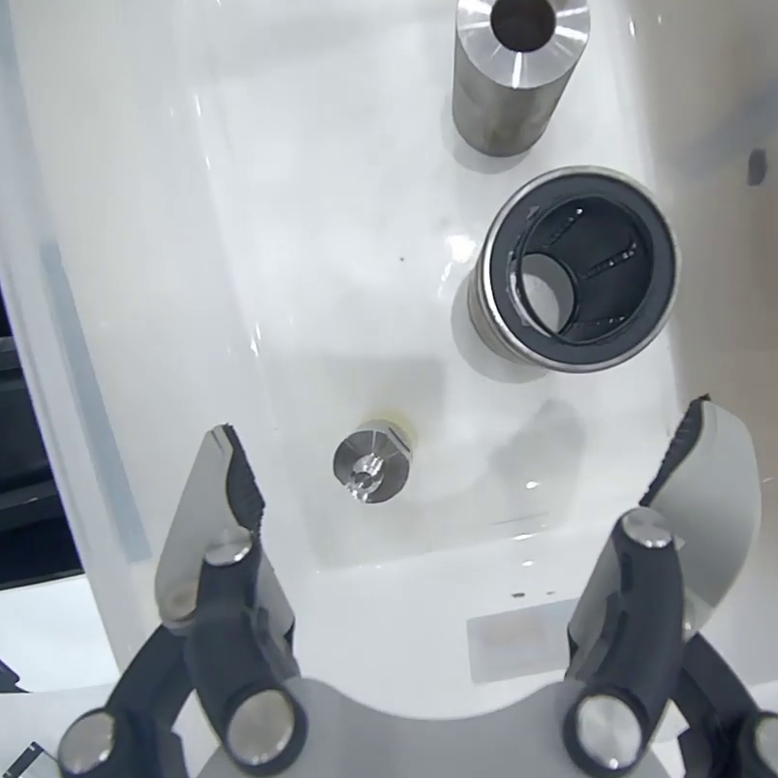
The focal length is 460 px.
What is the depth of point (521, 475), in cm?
19.8
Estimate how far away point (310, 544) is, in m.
0.198
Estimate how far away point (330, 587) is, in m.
0.202
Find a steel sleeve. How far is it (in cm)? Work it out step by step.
Pixel: (520, 63)
Edge pixels: (454, 52), (579, 58)
Apparent size = sqrt((579 - 454)^2 + (58 - 52)^2) = 125 px
Physical size ≈ 3.5 cm
Distance = focal length * physical size / apparent size = 460 * 3.5 / 125 = 12.9 cm
